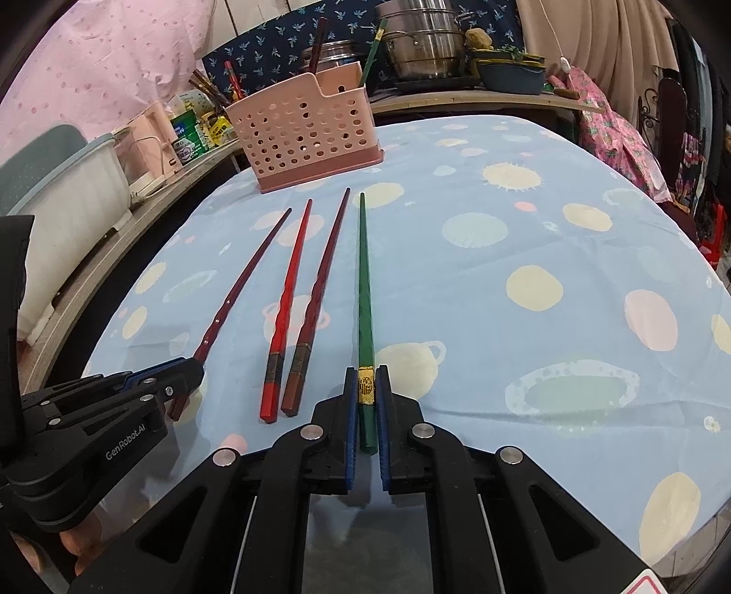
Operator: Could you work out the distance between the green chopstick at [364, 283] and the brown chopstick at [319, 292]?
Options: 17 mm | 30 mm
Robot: 30 mm
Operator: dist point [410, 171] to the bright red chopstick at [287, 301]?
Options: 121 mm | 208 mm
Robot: 208 mm
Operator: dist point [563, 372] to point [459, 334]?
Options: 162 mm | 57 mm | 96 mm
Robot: 57 mm
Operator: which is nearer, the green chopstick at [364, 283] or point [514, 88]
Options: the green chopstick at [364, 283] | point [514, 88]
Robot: the green chopstick at [364, 283]
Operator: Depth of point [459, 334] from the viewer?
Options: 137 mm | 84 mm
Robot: 137 mm
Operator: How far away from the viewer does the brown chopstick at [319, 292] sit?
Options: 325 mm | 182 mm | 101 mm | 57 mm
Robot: 182 mm
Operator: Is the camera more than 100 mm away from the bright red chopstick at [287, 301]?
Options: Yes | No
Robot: Yes
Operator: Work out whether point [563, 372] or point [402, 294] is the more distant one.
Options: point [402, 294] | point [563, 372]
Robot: point [402, 294]
